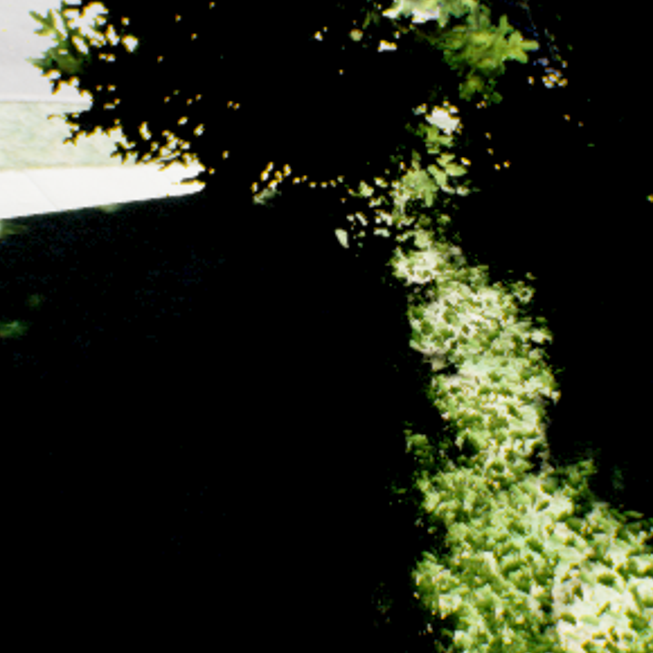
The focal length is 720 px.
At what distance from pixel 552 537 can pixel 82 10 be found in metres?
5.17

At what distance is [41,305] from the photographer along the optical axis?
17.0 feet

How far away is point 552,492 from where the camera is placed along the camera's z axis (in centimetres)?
467

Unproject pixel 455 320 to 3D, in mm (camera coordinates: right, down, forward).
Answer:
(1184, -53, 6430)

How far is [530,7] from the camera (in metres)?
9.72

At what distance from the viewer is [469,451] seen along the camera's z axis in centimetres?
493

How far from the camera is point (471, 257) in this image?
7.46m

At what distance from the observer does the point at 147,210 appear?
662cm

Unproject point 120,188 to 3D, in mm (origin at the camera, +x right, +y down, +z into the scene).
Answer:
(-2513, -1715, 9023)

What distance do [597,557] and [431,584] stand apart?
44.9 inches

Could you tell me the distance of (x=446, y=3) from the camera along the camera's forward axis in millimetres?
7049

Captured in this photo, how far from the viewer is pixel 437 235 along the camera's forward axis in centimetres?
789

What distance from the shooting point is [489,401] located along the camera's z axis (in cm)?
551

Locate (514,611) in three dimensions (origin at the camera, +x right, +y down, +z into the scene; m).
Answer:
(1.02, 1.53, 3.85)
